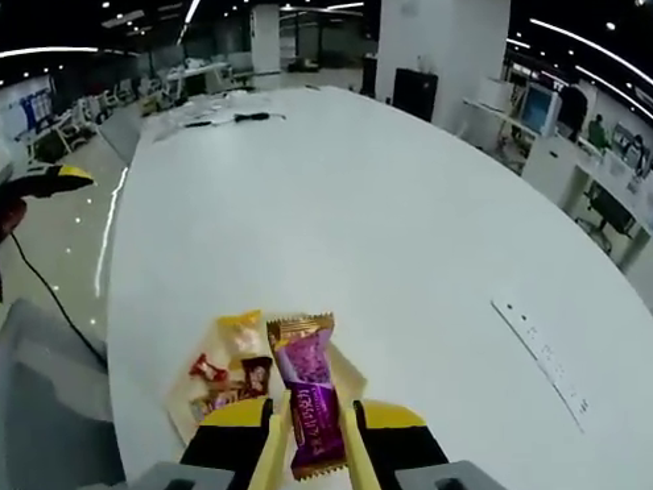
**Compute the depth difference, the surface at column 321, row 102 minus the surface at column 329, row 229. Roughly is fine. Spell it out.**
Seven hundred fifty-eight millimetres.

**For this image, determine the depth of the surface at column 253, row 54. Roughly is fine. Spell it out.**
Four thousand eight hundred sixty-nine millimetres.

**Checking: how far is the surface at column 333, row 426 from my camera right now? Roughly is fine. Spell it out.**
One hundred eight millimetres.

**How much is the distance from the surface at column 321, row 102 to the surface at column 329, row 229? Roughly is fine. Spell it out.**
One thousand twenty-five millimetres.

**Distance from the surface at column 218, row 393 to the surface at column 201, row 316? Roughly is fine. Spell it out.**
One hundred thirty-one millimetres.

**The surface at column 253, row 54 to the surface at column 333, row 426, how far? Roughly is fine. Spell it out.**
Six thousand five hundred sixty-nine millimetres.

